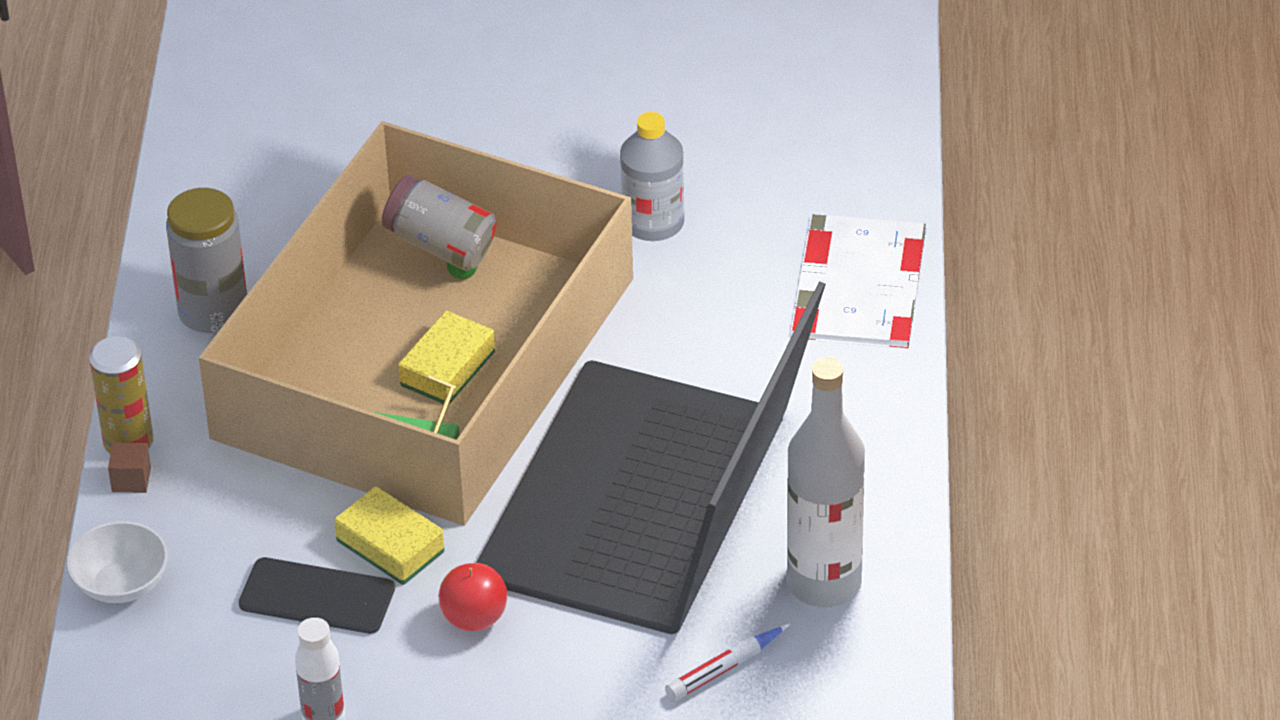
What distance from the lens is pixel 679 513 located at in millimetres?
4238

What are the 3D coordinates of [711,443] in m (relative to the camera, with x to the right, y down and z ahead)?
(0.074, 0.087, 4.307)

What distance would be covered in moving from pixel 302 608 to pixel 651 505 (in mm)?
373

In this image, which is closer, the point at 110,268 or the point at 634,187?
the point at 634,187

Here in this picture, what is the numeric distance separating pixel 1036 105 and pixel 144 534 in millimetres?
1888

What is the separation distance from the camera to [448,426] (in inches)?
169.69

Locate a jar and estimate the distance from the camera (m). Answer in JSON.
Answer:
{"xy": [439, 222], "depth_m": 4.427}

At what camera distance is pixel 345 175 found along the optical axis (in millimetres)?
4455

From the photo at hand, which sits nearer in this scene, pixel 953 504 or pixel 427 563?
pixel 427 563

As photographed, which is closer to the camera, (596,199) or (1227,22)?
(596,199)

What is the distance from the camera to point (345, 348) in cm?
443.2

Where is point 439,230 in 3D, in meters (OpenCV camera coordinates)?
(-0.214, -0.138, 4.427)

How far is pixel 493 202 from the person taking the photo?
4.514 m

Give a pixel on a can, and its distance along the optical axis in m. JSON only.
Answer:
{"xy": [121, 392], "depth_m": 4.254}

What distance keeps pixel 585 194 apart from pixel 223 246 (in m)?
0.390

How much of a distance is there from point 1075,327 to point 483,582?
1486 millimetres

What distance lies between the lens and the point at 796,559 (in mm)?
4131

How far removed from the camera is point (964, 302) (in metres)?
5.423

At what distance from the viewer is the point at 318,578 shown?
13.752 ft
